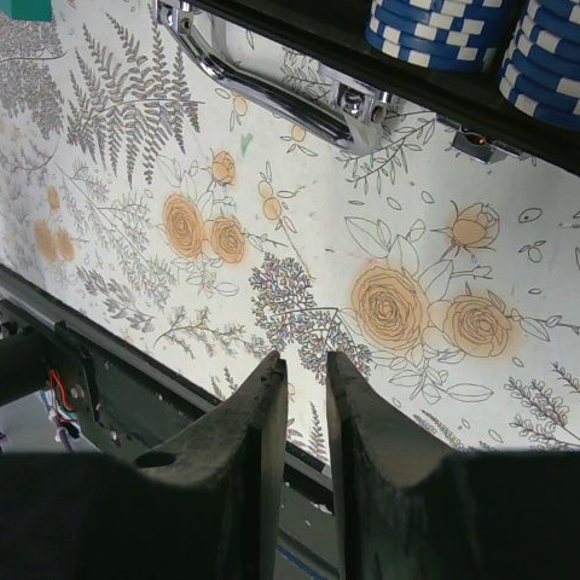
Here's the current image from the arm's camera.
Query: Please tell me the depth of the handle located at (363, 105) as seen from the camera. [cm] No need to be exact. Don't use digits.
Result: Seventeen centimetres.
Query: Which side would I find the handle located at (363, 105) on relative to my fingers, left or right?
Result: Right.
